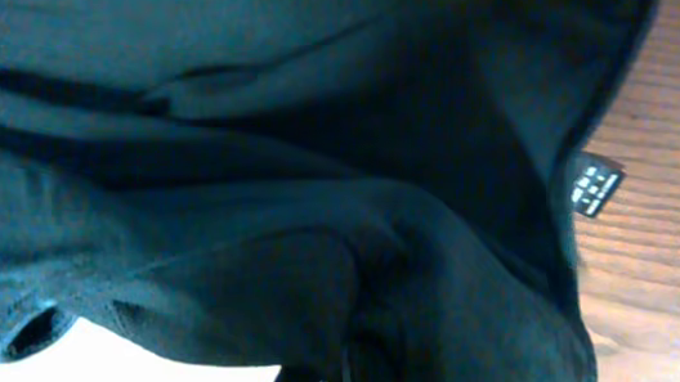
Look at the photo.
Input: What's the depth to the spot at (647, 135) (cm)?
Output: about 15.2 cm
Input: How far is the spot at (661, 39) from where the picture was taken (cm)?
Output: about 14.4 cm
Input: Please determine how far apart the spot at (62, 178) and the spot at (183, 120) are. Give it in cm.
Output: about 5.3 cm
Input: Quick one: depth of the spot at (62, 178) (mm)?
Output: about 158 mm
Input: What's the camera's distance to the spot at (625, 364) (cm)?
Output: about 17.5 cm
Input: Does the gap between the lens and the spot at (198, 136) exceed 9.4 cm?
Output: yes
